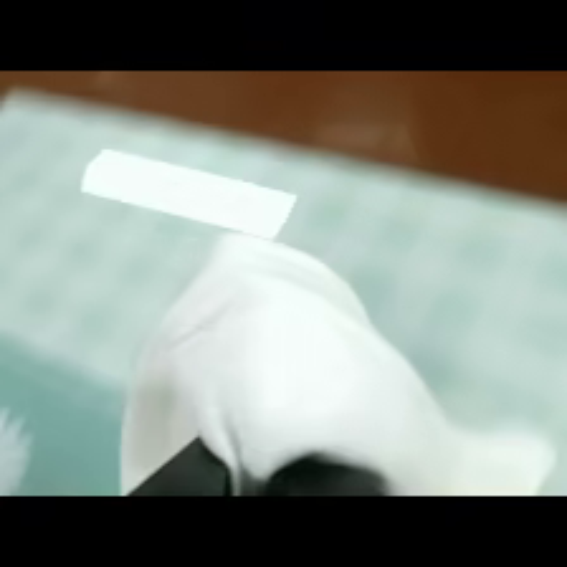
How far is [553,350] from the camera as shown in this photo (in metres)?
0.468

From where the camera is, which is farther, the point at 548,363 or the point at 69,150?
the point at 69,150

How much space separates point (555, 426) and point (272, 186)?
355 millimetres

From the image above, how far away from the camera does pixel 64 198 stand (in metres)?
0.678

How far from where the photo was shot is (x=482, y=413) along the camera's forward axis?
0.454 metres

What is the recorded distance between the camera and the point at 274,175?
24.87 inches

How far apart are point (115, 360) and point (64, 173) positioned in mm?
277

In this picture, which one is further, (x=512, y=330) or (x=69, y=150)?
(x=69, y=150)

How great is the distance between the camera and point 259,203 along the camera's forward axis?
617 millimetres

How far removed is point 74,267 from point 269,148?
25.3 centimetres

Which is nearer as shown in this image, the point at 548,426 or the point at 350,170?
the point at 548,426

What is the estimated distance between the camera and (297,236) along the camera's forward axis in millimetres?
584

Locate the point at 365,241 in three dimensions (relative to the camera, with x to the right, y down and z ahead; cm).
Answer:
(11.6, -7.1, 56.2)

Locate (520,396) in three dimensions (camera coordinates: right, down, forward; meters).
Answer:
(0.214, 0.063, 0.454)

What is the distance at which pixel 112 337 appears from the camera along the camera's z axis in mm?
566

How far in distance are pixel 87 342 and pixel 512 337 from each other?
1.268 ft

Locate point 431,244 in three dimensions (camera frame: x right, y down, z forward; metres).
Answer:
(0.174, -0.067, 0.545)

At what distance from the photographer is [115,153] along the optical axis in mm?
699

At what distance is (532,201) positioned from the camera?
1.797 ft

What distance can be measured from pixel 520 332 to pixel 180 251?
0.330m

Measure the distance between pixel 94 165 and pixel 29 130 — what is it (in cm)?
13.2
